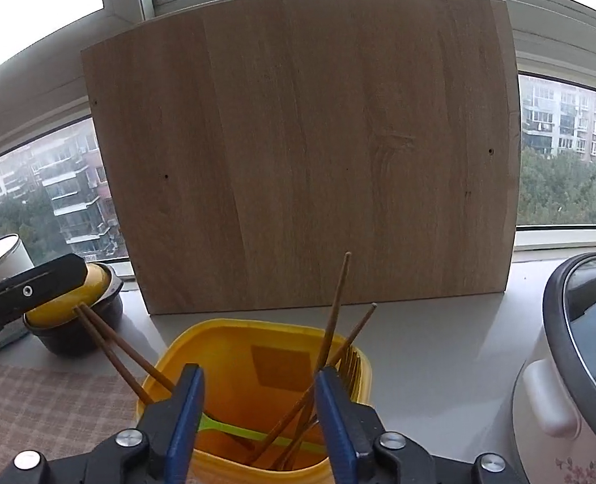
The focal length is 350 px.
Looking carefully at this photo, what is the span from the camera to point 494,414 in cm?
29.6

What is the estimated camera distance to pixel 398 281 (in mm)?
461

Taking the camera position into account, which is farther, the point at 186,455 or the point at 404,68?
the point at 404,68

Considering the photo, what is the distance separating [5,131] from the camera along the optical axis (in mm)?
409

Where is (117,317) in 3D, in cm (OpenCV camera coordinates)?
(-26.9, 11.0, 46.3)

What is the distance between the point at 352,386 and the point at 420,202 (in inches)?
10.91

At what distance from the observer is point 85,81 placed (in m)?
0.362

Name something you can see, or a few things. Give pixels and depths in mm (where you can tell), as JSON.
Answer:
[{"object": "fork", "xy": [352, 360], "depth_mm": 218}, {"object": "checked cloth", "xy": [72, 397], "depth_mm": 351}, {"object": "wooden board", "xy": [310, 142], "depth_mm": 396}, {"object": "yellow container", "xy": [253, 454]}]

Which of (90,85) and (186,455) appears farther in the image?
(90,85)

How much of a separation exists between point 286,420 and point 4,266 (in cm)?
53.2

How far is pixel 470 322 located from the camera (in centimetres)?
42.0

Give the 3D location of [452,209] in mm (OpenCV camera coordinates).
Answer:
(200, -46, 418)

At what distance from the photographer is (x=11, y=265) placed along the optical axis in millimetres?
444

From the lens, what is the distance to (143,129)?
390 mm

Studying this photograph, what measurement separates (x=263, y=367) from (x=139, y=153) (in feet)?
1.011

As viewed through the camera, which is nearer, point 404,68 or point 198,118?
point 404,68

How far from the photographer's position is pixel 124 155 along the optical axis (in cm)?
40.3

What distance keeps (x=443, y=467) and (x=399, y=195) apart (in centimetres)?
37.6
